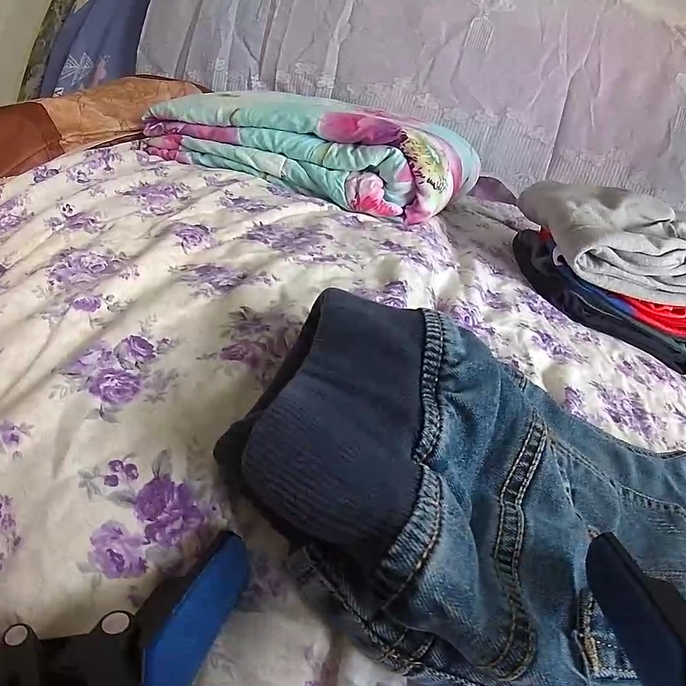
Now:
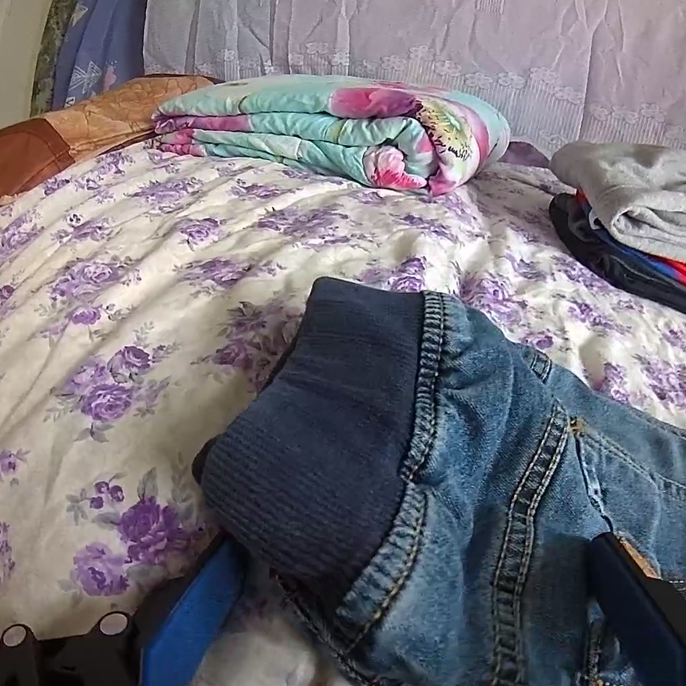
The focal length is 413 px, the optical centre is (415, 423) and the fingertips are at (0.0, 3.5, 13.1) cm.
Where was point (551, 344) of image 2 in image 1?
[517, 367]
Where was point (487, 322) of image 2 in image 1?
[476, 340]
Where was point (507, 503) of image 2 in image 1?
[497, 493]
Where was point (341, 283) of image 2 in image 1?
[348, 294]
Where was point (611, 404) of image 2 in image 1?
[575, 420]
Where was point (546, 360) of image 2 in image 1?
[522, 376]
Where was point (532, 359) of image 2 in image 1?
[511, 374]
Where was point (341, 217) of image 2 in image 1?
[327, 237]
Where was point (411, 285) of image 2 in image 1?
[394, 305]
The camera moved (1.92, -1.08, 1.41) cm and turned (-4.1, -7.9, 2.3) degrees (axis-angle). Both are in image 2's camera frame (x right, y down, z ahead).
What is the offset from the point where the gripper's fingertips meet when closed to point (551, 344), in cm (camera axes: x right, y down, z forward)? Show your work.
Match in image 1: (517, 367)
Lens distortion: too large to triangulate
Depth by eye ≈ 24.6 cm
Right of the camera ≈ 8.5 cm
Down from the camera ≈ -5.0 cm
From the fingertips = (right, down, depth) - fingertips = (8.5, -5.0, 24.6) - (0.0, 3.5, 13.1) = (8.5, -8.5, 11.5) cm
Would closing now pinch that exact spot? no
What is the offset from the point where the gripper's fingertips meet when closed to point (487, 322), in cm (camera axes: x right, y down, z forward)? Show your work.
Match in image 1: (476, 340)
Lens distortion: small
Corrected for the turn = (476, 340) rotated by (4.1, 7.9, -2.3) degrees = (533, 302)
Disparity in x = 533 - 487 = 46 px
Pixels from centre = 533 - 415 = 118 px
Depth = (focal length × move right - pixels from centre × move ahead) / disparity = (413 × 1.92 - 118 × 1.41) / 46 = (792.96 - 166.38) / 46 = 626.58 / 46 = 13.6 cm
Right of the camera = (x - centre x) × depth / focal length = (487 - 415) × 13.6 / 413 = 2.4 cm
Down from the camera = (y - centre y) × depth / focal length = (322 - 423) × 13.6 / 413 = -3.3 cm
From the fingertips = (right, down, depth) - fingertips = (2.4, -3.3, 13.6) - (0.0, 3.5, 13.1) = (2.4, -6.8, 0.5) cm
Would closing now pinch that exact spot? no
